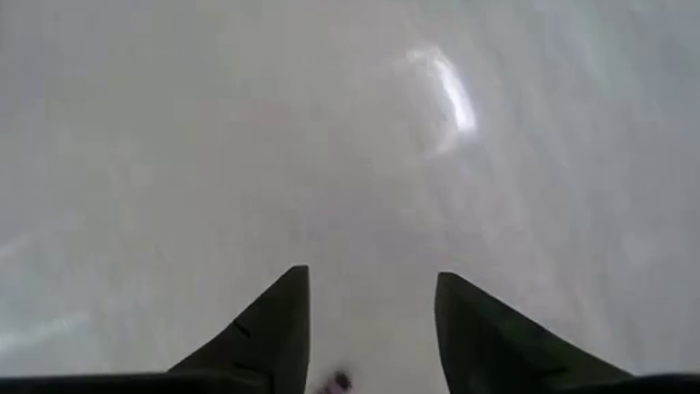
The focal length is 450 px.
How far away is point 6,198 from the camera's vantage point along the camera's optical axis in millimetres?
191

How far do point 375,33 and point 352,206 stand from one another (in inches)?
2.86

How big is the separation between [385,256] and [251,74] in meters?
0.096

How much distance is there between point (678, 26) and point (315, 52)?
14.6 cm

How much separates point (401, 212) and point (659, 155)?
0.107 meters

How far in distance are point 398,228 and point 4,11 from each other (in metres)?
0.197

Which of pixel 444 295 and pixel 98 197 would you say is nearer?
pixel 444 295

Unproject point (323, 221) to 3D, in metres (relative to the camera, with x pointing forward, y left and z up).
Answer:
(0.188, 0.012, -0.011)

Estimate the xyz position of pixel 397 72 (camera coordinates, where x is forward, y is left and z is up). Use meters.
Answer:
(0.186, -0.019, 0.052)

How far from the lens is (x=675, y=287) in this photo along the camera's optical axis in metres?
0.184

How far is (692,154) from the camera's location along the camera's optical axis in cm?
18.3

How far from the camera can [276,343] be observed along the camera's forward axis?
0.065 meters

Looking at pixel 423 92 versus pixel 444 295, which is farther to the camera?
pixel 423 92

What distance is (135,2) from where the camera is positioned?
18.8cm

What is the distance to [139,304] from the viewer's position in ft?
0.624

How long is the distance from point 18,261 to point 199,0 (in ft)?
0.468

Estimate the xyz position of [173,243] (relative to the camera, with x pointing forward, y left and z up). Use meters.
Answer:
(0.189, 0.078, -0.021)

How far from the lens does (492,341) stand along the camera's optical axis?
0.237ft

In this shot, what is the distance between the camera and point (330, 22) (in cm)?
18.6

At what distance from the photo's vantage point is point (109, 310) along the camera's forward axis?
191 mm
